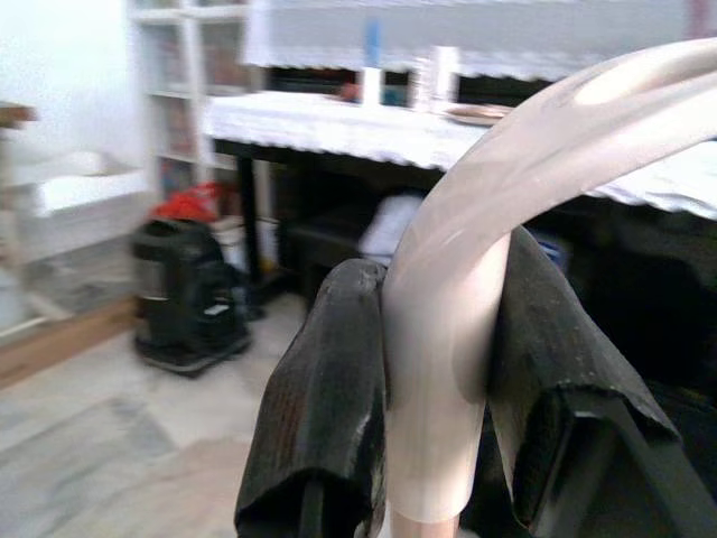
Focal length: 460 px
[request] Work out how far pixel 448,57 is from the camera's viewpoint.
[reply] 1157 millimeters
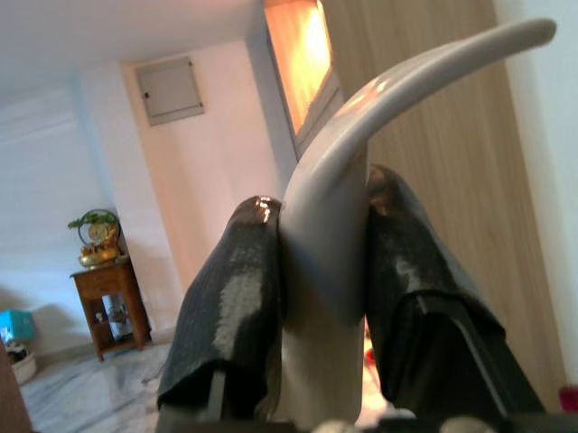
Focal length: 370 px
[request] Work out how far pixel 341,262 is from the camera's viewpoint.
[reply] 74 millimeters
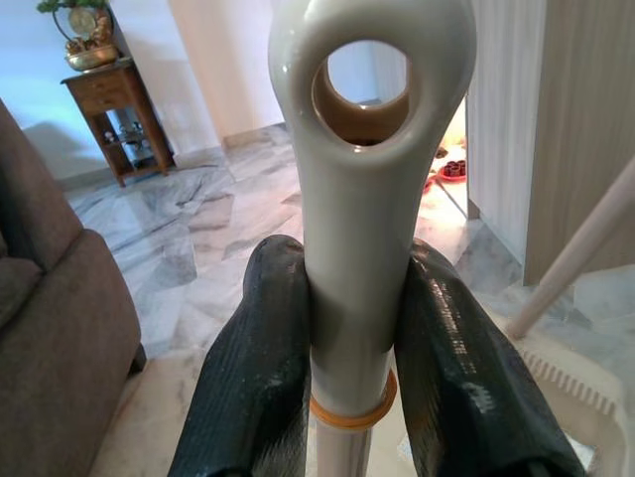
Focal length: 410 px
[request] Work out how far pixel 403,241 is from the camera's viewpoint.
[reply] 77 millimeters
